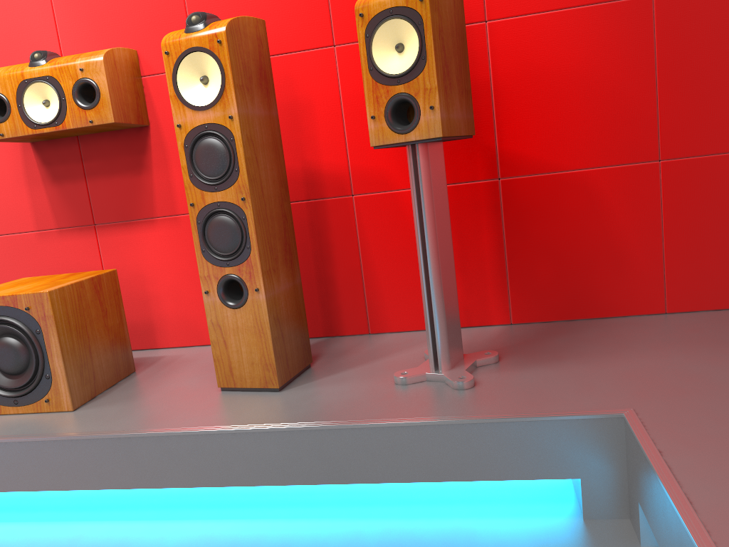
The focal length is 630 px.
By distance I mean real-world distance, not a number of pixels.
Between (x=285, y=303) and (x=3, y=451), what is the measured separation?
2.77 ft

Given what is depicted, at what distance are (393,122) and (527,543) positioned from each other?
1.03 meters

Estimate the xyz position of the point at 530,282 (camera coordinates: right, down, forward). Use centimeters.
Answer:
(56, 3, 214)

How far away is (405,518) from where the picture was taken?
1527 mm

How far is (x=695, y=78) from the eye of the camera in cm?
194

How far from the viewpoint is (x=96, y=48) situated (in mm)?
2253

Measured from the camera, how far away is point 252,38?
1.74 m

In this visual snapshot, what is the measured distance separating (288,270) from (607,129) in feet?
3.62

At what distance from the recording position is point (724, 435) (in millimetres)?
1228

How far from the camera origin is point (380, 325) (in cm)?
226

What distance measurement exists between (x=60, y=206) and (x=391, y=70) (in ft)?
4.90

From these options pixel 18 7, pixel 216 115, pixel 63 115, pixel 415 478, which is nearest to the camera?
pixel 415 478

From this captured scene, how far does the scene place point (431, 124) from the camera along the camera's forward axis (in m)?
1.54

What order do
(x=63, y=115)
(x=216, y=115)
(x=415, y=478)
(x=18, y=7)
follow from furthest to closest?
(x=18, y=7), (x=63, y=115), (x=216, y=115), (x=415, y=478)

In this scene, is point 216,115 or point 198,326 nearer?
point 216,115

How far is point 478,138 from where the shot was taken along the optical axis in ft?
6.83

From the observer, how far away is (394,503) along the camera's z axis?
63.1 inches

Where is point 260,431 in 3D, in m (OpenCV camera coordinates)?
(-0.25, 0.39, 1.54)

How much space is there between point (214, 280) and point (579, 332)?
1.13m

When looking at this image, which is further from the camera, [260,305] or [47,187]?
[47,187]

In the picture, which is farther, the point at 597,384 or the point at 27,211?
the point at 27,211

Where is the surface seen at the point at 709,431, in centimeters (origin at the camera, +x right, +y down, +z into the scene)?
(68, 31, 125)

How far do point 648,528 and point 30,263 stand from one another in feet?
7.51
